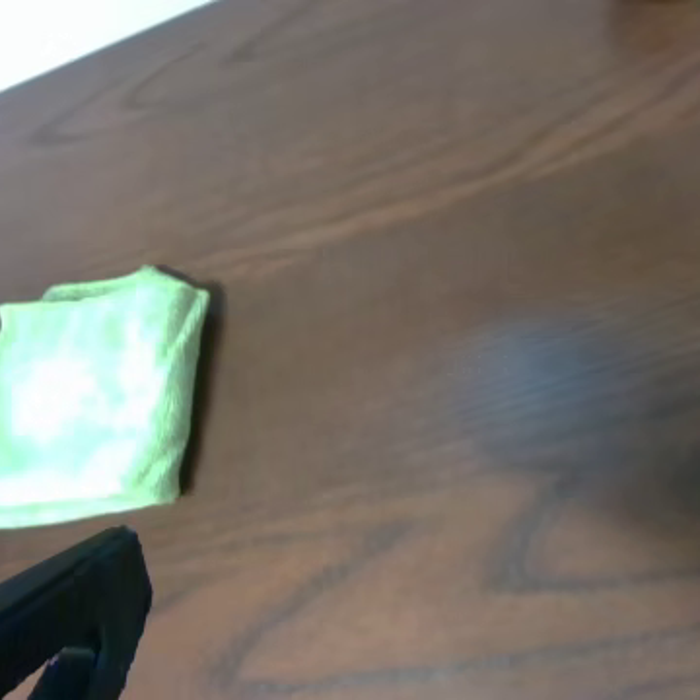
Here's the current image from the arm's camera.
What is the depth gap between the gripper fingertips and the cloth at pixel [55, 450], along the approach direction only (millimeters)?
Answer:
about 214 mm
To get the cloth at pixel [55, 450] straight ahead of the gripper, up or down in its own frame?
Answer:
down
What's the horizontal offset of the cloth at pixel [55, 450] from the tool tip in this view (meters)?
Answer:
0.212 m to the left
